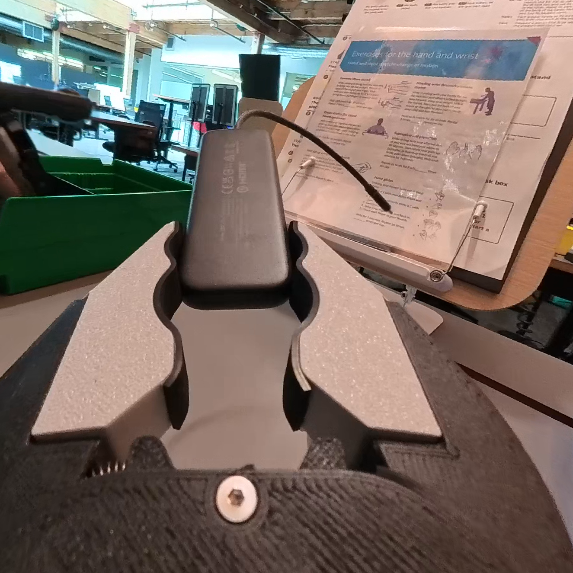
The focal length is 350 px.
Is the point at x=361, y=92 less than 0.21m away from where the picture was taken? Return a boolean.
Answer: False
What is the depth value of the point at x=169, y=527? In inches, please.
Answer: Roughly 1.9in from the viewpoint.
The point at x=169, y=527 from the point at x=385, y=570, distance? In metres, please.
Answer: That's roughly 0.028m.
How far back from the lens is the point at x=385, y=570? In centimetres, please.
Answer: 4.9cm, roughly.
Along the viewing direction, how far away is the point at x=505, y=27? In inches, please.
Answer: About 16.4in from the camera.
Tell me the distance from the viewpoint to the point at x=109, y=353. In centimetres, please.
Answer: Approximately 7.3cm.
